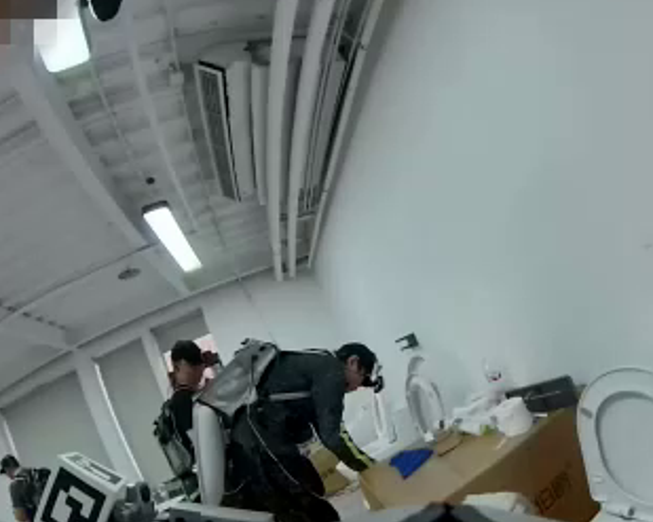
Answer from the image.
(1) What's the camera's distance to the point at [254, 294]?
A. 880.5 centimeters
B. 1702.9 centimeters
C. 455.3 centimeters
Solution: C
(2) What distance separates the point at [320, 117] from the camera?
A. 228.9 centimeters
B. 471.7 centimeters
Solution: A
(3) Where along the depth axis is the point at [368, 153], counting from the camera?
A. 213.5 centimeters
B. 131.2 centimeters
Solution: A
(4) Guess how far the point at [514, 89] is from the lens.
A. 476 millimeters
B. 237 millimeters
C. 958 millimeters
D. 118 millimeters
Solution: C
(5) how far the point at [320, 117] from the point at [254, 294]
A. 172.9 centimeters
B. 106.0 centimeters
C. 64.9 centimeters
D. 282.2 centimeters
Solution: D
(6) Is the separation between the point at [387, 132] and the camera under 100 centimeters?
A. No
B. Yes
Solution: A
